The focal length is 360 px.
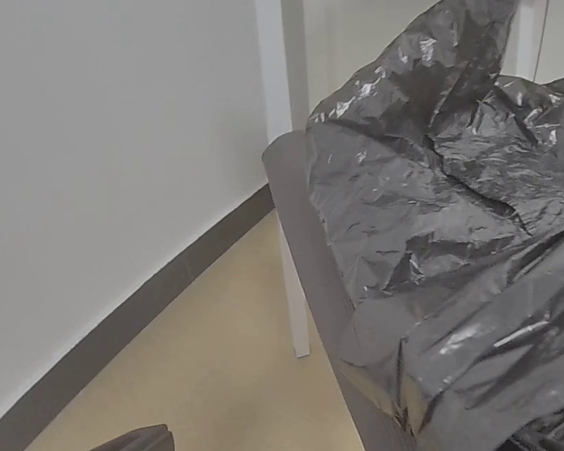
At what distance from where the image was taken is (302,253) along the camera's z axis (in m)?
0.215

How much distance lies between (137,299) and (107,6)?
0.542 m

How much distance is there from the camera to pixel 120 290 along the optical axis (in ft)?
2.237

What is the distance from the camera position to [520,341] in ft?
0.237

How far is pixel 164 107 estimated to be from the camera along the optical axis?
2.205 ft

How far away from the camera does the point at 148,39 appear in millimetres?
599

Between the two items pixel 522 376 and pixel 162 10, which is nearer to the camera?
pixel 522 376

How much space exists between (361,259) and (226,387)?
56.6cm

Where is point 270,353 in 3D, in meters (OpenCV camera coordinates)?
(-0.024, 0.241, 0.658)

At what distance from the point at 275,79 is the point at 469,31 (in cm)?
19.5

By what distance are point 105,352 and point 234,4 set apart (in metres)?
0.777

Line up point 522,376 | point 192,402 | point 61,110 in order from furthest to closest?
point 192,402
point 61,110
point 522,376

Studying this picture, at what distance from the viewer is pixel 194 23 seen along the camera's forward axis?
670 millimetres

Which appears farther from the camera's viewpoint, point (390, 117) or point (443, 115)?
point (443, 115)

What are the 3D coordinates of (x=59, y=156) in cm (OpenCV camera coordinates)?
(-35.2, -11.2, 52.5)

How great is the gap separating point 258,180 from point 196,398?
58.3cm

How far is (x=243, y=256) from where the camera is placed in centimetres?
91.1

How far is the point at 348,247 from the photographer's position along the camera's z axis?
13.9 centimetres

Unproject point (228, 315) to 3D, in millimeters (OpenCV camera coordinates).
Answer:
(-116, 190, 749)

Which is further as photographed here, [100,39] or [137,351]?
[137,351]

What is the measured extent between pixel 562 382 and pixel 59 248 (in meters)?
0.661

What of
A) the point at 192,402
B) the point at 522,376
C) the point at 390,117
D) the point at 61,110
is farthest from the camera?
the point at 192,402

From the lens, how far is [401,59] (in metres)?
0.205
